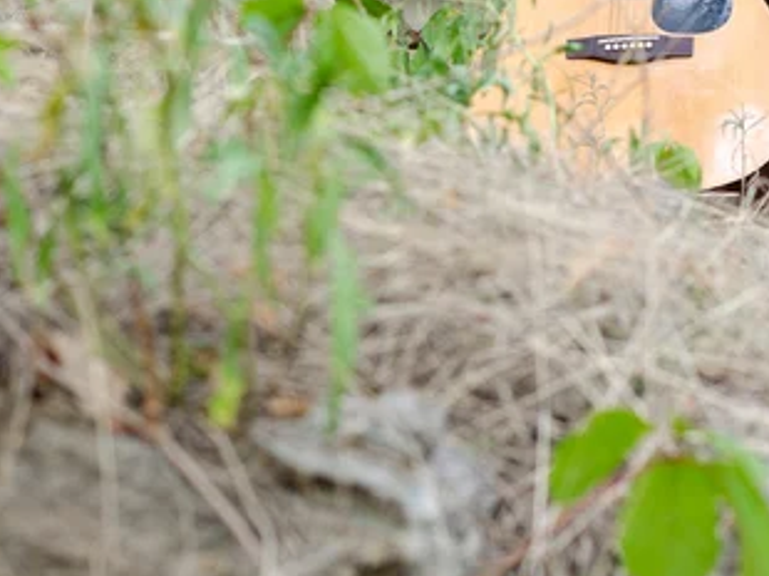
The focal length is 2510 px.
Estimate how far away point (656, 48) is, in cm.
374.7
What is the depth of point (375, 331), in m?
2.478
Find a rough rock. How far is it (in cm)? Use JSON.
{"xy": [202, 562], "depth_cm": 231.0}
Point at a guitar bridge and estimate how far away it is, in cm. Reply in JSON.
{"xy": [631, 48], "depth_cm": 372.2}
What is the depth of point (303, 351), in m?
2.438
